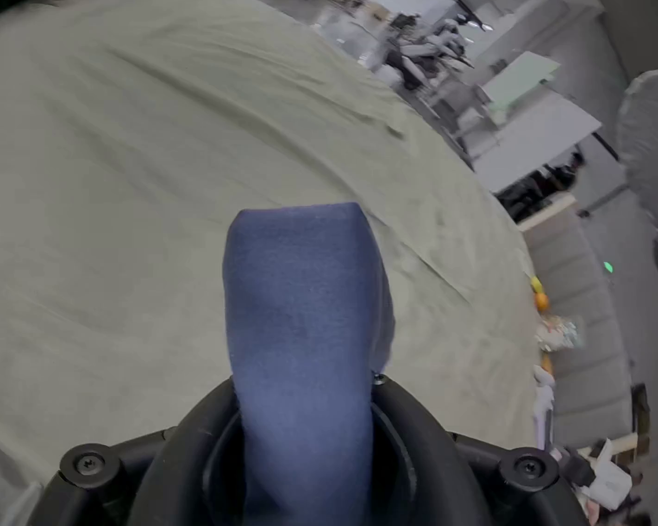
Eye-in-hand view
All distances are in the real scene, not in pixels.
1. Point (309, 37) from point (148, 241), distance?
I'd say 0.775 metres.
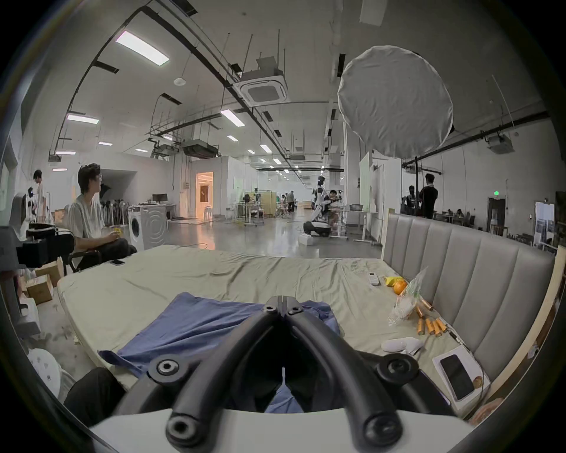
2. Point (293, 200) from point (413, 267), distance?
I'd say 6.597 metres.
